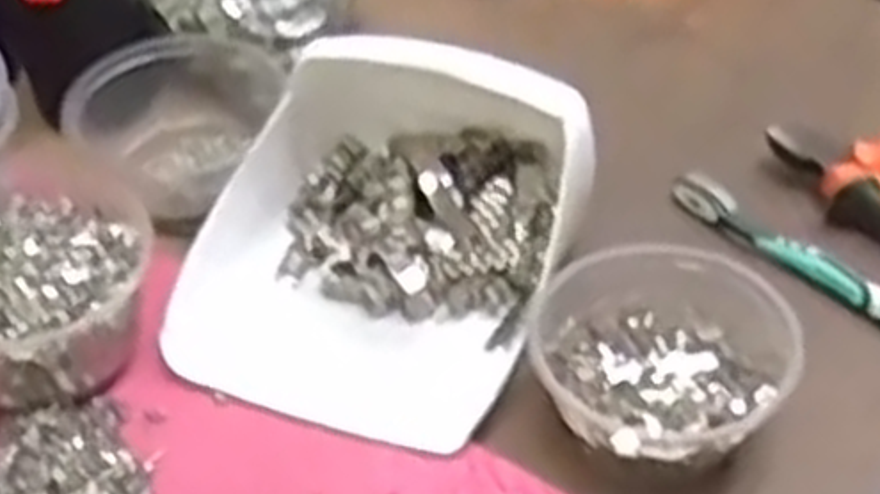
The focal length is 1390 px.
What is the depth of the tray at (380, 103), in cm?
61.3
